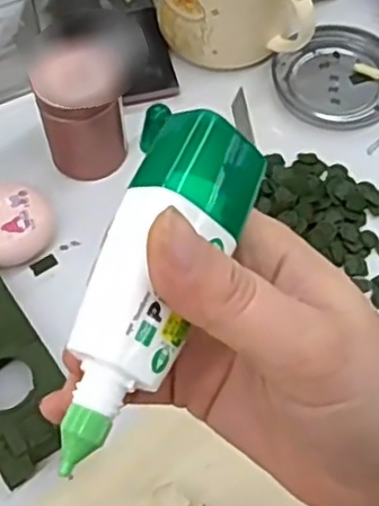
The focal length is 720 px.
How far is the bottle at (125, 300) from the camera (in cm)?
19.0
